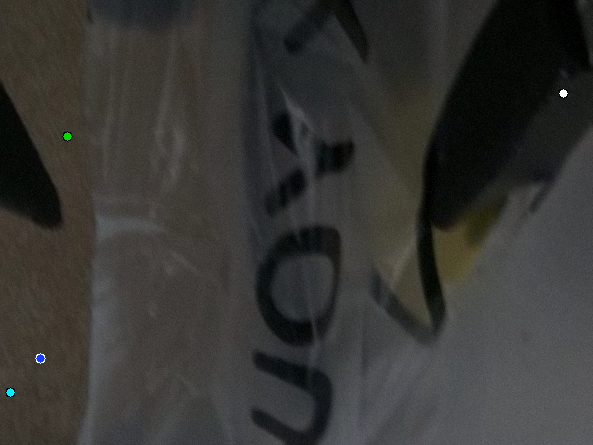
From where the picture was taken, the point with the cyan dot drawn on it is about three hundred seventy-six millimetres away.
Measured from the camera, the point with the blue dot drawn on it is three hundred seventy-three millimetres away.
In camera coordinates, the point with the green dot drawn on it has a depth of three hundred twenty-five millimetres.
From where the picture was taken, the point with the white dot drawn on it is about seventy-one millimetres away.
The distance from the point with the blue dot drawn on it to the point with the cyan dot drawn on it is thirty-six millimetres.
